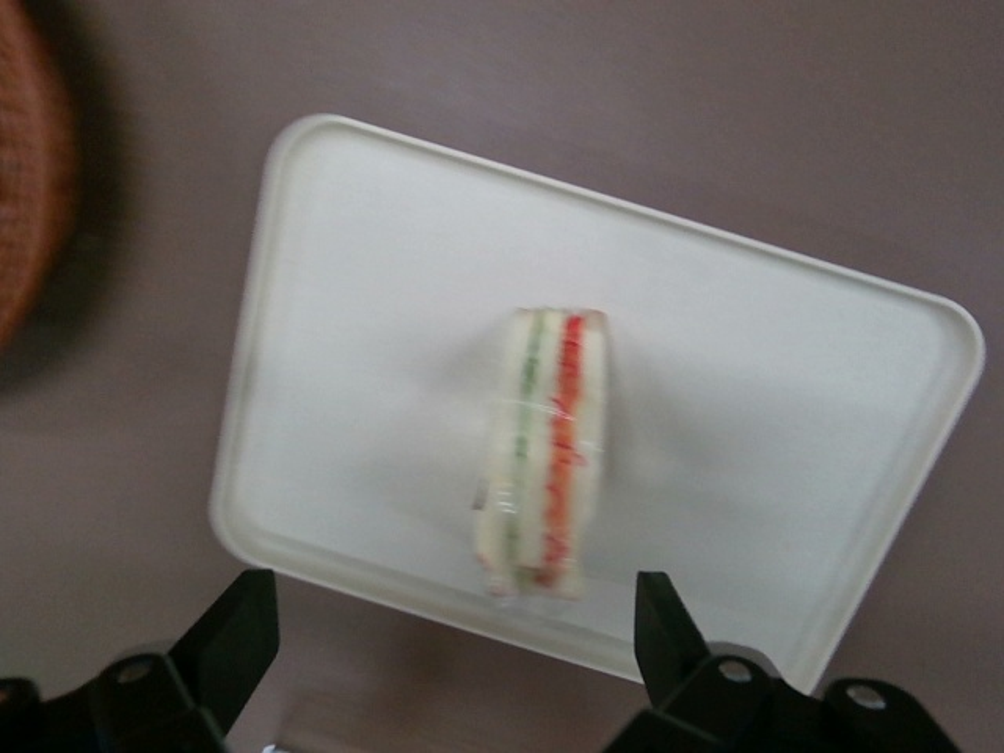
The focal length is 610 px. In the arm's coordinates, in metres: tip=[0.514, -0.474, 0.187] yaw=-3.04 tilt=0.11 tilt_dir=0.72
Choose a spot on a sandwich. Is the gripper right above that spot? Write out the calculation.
Sandwich: at (545, 455)
Going straight down, the gripper lands at: (506, 424)
Offset right in the image ≈ 0.019 m
Offset up in the image ≈ -0.012 m
Image right, in the arm's axes = (cos(yaw), sin(yaw)) = (cos(-3.04), sin(-3.04)) = (-0.995, -0.101)
Image up, in the arm's axes = (-sin(yaw), cos(yaw)) = (0.101, -0.995)
Move = offset right × image right + offset up × image up = 0.019 × (-0.995, -0.101) + (-0.012) × (0.101, -0.995) = (-0.020, 0.010) m
New position = tip + move = (0.514, -0.474) + (-0.020, 0.010) = (0.494, -0.464) m
Length of the move = √((-0.020)² + 0.010²) = 0.022 m
Lined up (within 0.02 m)? 0.022 ≥ 0.02, so no
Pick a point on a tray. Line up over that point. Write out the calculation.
Tray: at (753, 378)
Going straight down, the gripper lands at: (506, 424)
Offset right in the image ≈ 0.130 m
Offset up in the image ≈ 0.015 m
Image right, in the arm's axes = (cos(yaw), sin(yaw)) = (cos(-3.04), sin(-3.04)) = (-0.995, -0.101)
Image up, in the arm's axes = (-sin(yaw), cos(yaw)) = (0.101, -0.995)
Move = offset right × image right + offset up × image up = 0.130 × (-0.995, -0.101) + 0.015 × (0.101, -0.995) = (-0.128, -0.028) m
New position = tip + move = (0.514, -0.474) + (-0.128, -0.028) = (0.386, -0.502) m
Length of the move = √((-0.128)² + (-0.028)²) = 0.131 m
Lined up before the move (within 0.02 m)? 0.131 ≥ 0.02, so no
